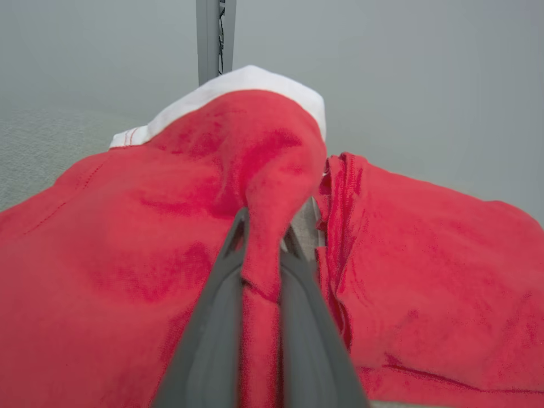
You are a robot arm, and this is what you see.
Less than 330 mm from the camera: is that where the point at [23, 145] is? Reply YES or NO.
Answer: YES
How far is the point at [198, 18] from where the picture was taken in mm? No need to be exact. Leave out the unit.
Answer: 451
Which is closest to the camera between the point at [323, 21] and the point at [399, 152]?
Answer: point at [323, 21]
